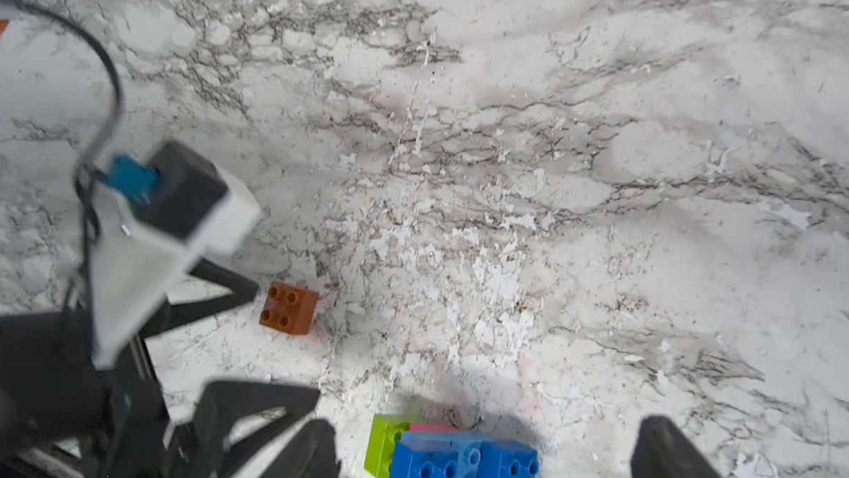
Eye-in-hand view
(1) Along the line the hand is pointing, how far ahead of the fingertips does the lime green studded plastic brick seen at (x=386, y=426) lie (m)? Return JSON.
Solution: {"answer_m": 0.143}
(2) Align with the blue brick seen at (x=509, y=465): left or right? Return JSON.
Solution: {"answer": "right"}
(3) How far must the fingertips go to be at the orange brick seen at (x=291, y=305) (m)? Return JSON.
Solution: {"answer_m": 0.294}
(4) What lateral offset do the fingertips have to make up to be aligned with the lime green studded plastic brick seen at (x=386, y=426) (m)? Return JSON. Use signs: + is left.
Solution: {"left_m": 0.057}
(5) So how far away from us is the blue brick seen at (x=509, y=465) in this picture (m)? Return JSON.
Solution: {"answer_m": 0.285}
